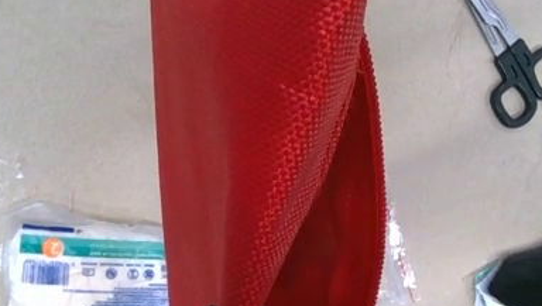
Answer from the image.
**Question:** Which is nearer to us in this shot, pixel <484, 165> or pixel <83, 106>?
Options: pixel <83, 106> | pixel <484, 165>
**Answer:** pixel <83, 106>

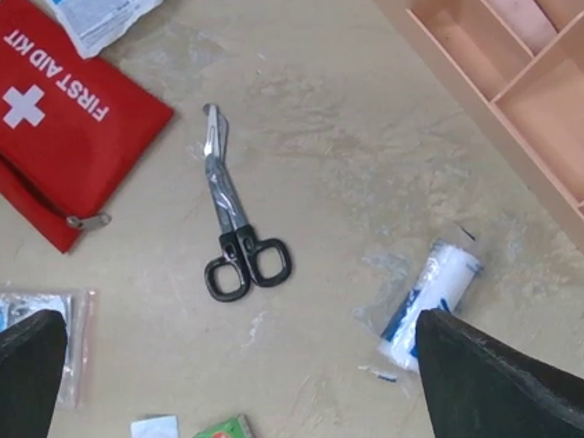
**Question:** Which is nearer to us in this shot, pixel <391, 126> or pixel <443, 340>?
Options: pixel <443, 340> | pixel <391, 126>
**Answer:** pixel <443, 340>

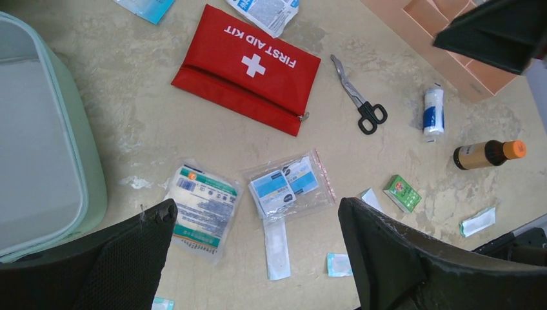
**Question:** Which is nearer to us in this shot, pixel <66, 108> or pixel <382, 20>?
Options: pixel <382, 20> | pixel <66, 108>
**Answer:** pixel <66, 108>

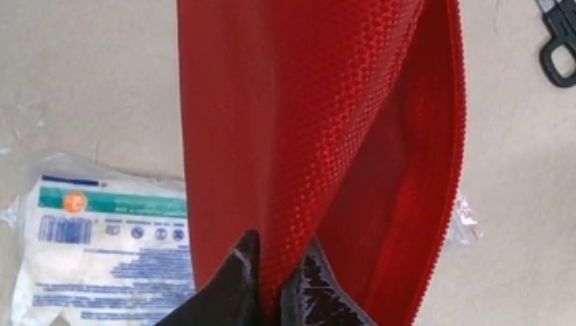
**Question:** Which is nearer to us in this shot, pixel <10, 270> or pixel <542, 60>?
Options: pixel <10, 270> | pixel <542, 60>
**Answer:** pixel <10, 270>

